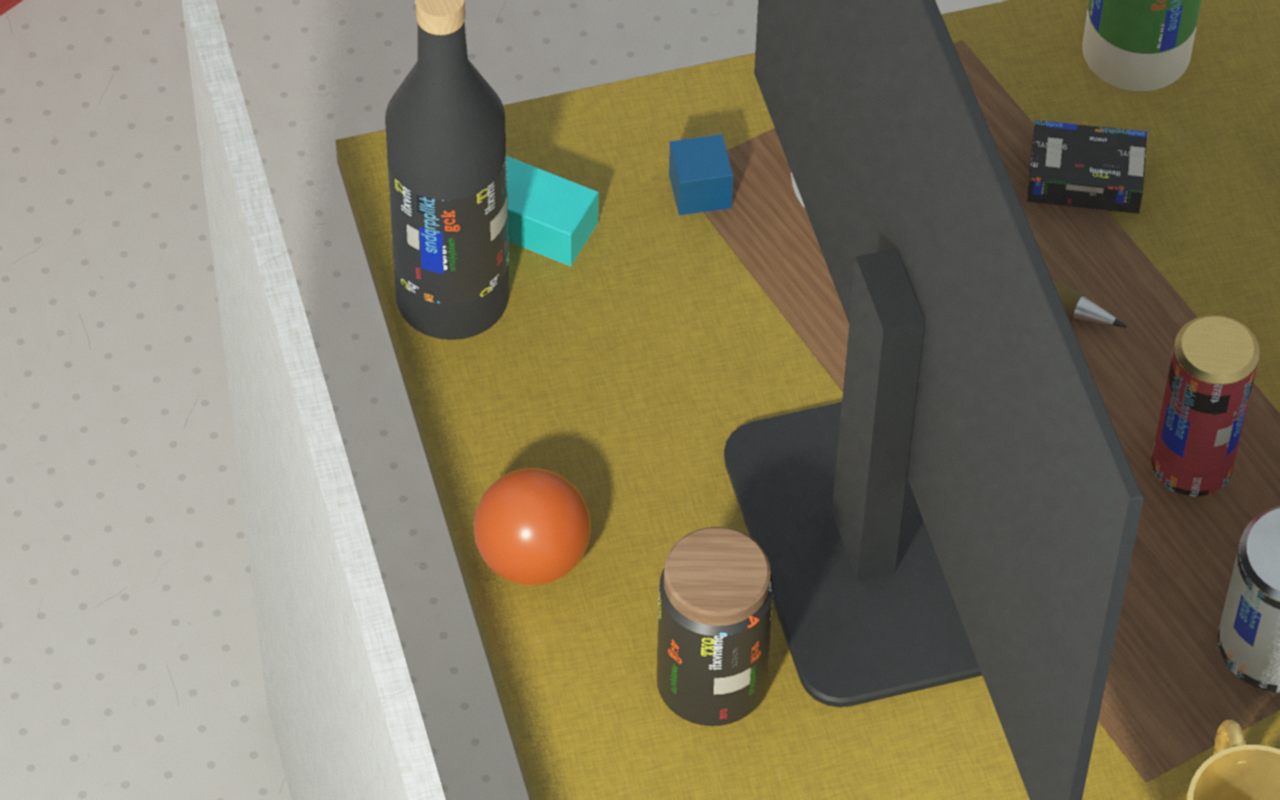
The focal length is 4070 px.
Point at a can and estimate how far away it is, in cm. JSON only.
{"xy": [1204, 405], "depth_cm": 254.3}
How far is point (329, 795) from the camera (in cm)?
290.0
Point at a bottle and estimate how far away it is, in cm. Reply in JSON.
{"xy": [447, 184], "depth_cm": 256.1}
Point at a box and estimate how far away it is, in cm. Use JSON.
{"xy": [1087, 166], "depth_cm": 275.5}
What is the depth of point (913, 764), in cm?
251.3
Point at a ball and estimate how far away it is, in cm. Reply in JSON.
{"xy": [532, 526], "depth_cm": 253.0}
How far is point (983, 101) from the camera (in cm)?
281.9
